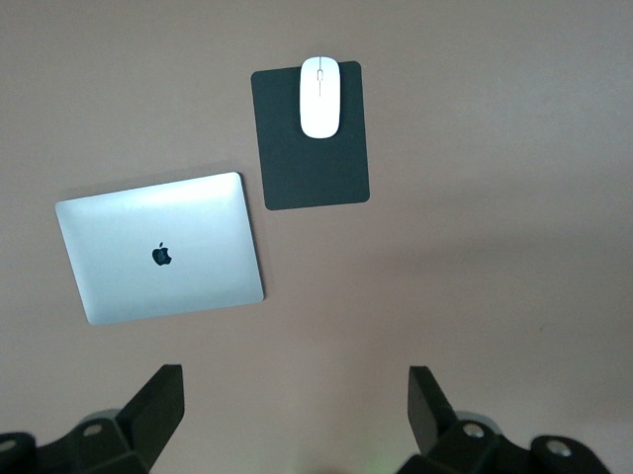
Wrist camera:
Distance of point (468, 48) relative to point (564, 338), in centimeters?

about 49.0 cm

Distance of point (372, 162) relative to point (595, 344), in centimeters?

about 48.3 cm

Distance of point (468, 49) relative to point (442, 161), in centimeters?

about 16.4 cm

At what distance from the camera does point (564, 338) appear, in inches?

about 25.0 in

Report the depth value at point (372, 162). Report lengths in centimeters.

about 59.0 cm

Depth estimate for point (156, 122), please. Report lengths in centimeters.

about 58.7 cm

